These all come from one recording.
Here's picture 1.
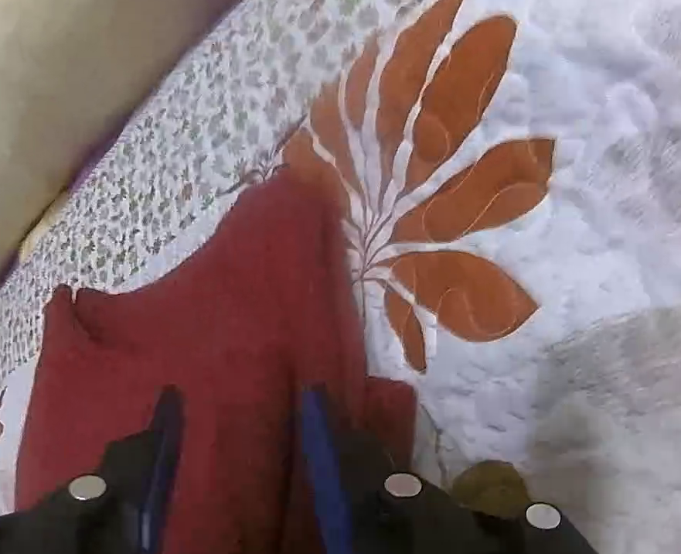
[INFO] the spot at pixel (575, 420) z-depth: 10.6 cm.
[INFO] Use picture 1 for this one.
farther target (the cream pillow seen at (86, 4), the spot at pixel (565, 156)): The cream pillow seen at (86, 4).
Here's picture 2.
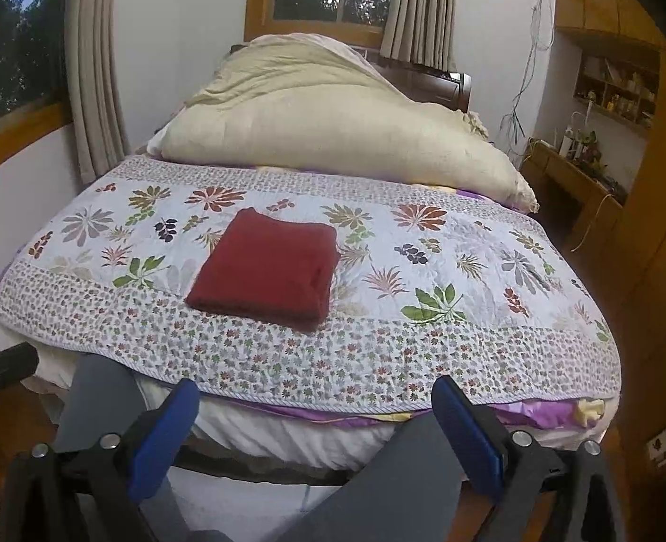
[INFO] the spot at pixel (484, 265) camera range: 63.5 cm.
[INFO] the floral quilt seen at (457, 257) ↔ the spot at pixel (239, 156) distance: 77.4 cm.
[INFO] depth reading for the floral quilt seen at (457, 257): 64.6 cm.
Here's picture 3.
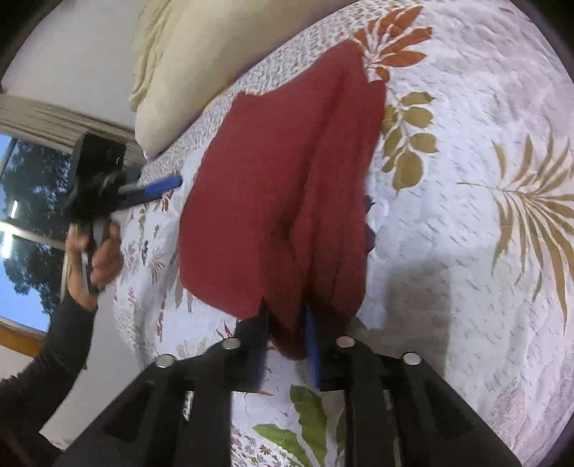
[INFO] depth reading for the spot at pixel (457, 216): 8.3 cm.
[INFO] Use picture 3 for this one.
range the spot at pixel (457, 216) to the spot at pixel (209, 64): 60.5 cm.
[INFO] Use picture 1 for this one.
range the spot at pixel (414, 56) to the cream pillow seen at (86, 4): 29.4 cm.
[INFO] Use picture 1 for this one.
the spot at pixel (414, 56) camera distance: 17.7 cm.
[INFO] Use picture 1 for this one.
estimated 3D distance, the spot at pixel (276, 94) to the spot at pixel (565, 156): 17.9 cm.
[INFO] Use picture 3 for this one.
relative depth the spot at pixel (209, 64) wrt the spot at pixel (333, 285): 26.7 cm.
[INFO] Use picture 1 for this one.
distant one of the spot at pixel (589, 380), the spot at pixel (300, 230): The spot at pixel (300, 230).
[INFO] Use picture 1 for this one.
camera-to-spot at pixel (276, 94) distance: 25.4 cm.
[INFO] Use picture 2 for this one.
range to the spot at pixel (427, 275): 58.5 cm.
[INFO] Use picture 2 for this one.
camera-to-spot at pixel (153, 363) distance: 38.4 cm.
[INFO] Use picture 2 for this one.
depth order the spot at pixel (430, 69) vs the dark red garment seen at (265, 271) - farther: The spot at pixel (430, 69).
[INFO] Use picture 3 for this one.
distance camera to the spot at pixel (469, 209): 7.8 cm.
